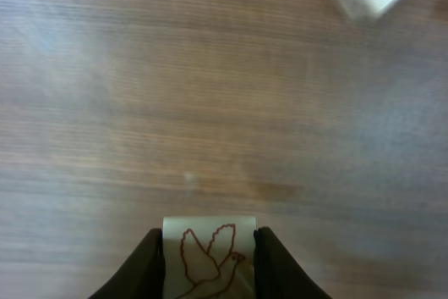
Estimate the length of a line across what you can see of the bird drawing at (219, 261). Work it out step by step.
Real size ≈ 1.8 cm
Endpoints: (183, 261), (242, 261)
Size in the image = 242 - 183 = 59 px
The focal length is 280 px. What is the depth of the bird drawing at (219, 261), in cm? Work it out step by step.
Distance from the camera = focal length · real size / size in the image = 280 · 1.8 / 59 = 8.5 cm
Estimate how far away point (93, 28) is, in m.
0.170
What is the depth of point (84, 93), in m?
0.183
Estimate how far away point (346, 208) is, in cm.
22.1
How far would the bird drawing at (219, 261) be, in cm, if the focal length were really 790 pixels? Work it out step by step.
Distance from the camera = focal length · real size / size in the image = 790 · 1.8 / 59 = 24.1 cm
